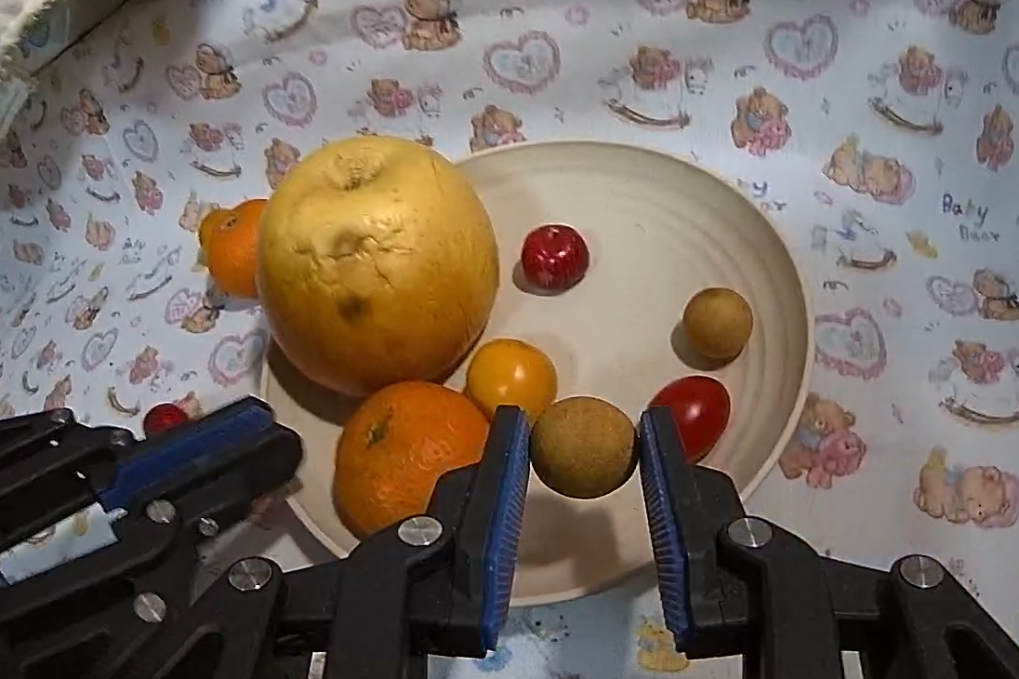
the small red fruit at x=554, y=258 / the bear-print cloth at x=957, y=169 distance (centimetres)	21.1
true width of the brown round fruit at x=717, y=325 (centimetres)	2.3
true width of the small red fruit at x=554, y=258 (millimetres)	26
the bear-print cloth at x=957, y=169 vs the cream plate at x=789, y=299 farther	bear-print cloth
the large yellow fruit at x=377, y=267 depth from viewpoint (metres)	0.156
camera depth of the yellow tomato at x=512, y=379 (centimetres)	16.9
